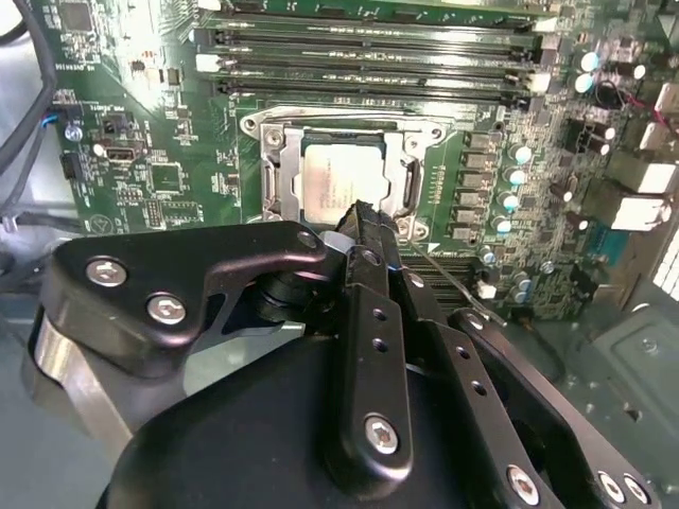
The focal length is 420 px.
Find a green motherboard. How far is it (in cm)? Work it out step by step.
Location: (208, 111)
Edges: (62, 159), (610, 159)
Apparent size = 610 - 62 = 548 px
Physical size ≈ 28.4 cm
Depth = focal length * physical size / apparent size = 420 * 28.4 / 548 = 21.8 cm
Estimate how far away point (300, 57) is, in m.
0.193
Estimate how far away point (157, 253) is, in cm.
8.0
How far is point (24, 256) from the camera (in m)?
0.257
